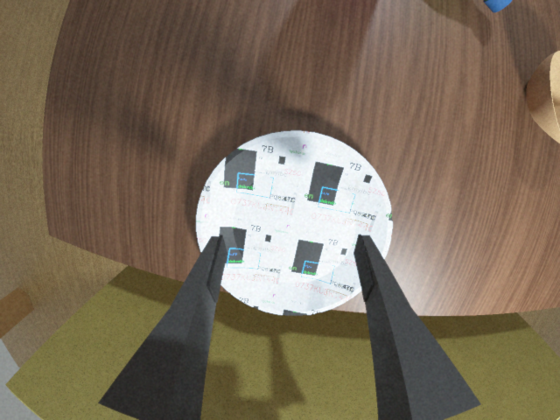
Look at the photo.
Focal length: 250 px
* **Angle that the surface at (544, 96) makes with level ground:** 74°
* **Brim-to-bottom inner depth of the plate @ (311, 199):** 0.5 inches
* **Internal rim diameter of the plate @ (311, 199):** 5.6 inches
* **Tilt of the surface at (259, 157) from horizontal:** 29°
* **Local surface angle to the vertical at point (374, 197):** 60°
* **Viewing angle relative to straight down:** 16°
